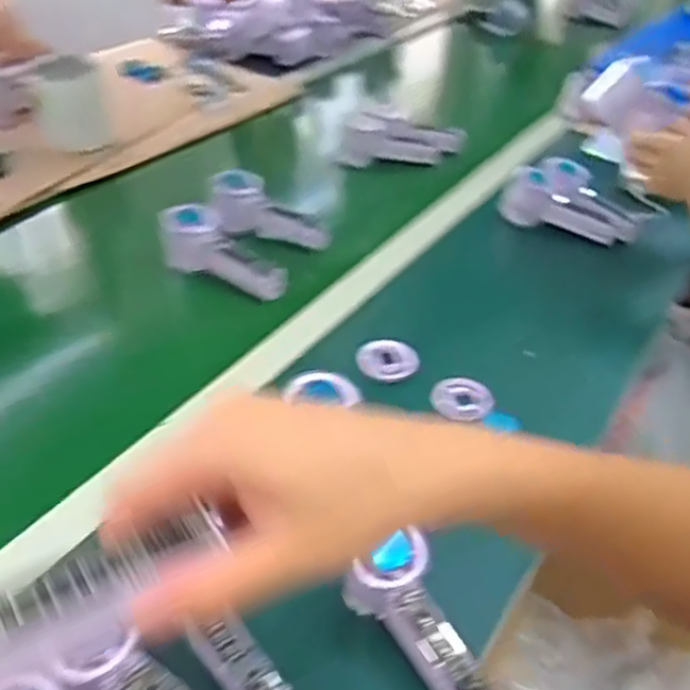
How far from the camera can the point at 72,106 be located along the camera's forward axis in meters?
0.982

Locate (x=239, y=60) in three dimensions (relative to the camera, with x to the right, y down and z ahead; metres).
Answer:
(-0.177, -0.482, 1.279)

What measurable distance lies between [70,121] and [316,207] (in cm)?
109.1

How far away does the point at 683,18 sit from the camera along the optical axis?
1.574m

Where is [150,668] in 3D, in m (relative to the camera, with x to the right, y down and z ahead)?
(-0.119, 0.200, 0.388)

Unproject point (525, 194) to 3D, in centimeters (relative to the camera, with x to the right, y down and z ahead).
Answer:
(23.9, -18.7, 89.6)

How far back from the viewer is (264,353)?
696 millimetres

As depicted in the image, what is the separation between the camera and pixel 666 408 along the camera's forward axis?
0.884 metres

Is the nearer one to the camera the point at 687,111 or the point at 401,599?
the point at 401,599

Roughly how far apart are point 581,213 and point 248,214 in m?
0.425

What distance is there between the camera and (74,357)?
92.71 inches

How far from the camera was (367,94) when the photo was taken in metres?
1.906

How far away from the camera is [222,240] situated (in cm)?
78.0

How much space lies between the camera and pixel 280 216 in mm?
851

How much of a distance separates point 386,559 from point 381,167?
75.7 centimetres

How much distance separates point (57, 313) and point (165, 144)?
4.272 feet

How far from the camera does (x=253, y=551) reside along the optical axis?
23.2 centimetres

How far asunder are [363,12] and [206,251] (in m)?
0.885

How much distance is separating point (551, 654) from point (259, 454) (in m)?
0.998
